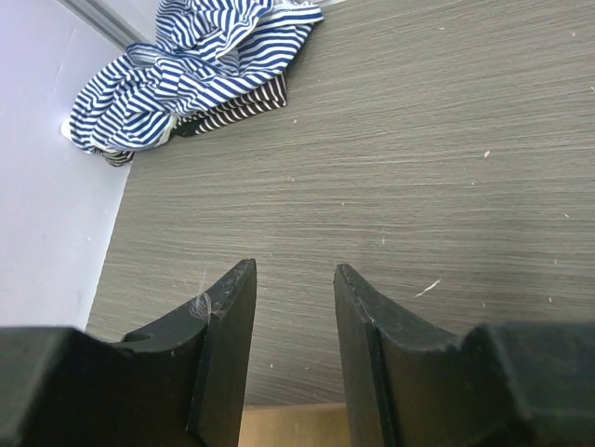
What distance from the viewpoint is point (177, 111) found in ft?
1.432

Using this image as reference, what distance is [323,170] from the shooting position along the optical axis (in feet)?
1.227

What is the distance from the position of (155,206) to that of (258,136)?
170 mm

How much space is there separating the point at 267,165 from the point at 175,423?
364mm

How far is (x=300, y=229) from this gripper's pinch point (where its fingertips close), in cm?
21.7

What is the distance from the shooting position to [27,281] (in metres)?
0.472

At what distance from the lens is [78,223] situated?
529 mm

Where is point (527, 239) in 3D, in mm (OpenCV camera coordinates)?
(173, 11, 272)

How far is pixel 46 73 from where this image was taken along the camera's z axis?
0.486m

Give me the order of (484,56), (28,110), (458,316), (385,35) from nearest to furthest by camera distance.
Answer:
(458,316) → (484,56) → (385,35) → (28,110)

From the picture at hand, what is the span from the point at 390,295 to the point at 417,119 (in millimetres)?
166

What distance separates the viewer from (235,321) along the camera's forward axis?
0.101 m

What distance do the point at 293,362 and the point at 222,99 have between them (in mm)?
283

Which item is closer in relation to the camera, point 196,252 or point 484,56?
point 484,56

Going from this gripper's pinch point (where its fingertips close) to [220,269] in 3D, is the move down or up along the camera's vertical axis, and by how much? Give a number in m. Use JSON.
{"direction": "down", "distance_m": 0.032}

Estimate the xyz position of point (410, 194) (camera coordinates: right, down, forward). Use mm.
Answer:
(100, -28, 324)

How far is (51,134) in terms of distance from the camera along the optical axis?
1.622ft

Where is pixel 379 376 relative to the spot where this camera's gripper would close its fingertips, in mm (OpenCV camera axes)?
(18, 12, -81)

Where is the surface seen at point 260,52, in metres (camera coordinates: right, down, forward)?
(-0.042, -0.193, 0.407)

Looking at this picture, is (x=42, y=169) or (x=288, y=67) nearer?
(x=288, y=67)

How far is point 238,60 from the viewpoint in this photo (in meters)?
0.412

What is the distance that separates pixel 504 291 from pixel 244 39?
1.202 feet

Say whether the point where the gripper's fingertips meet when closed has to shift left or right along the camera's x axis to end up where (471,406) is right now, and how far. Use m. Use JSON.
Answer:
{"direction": "right", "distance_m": 0.021}

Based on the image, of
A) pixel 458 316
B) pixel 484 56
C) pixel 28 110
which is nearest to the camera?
pixel 458 316

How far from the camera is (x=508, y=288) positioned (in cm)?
26.8

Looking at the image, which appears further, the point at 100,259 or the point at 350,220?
the point at 100,259

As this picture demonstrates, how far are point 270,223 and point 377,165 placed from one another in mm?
125
